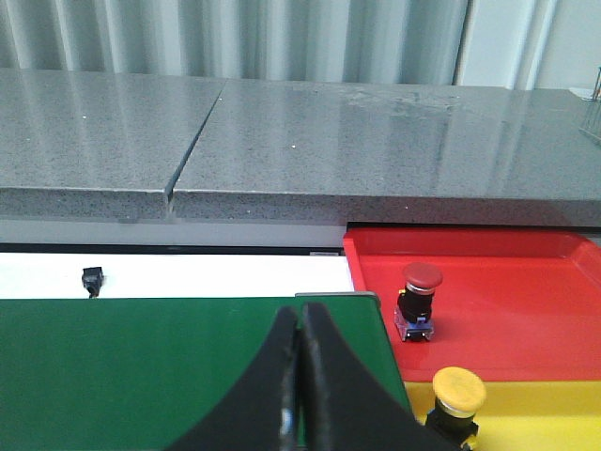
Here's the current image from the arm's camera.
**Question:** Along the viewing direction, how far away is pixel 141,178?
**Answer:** The camera is 580 mm from pixel 141,178.

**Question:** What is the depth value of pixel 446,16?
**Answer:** Close to 1065 mm.

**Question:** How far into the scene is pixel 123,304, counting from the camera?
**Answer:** 409 mm from the camera.

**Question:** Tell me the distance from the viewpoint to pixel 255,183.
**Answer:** Approximately 582 mm.

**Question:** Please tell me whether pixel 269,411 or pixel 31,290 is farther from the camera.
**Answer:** Pixel 31,290 sits farther back.

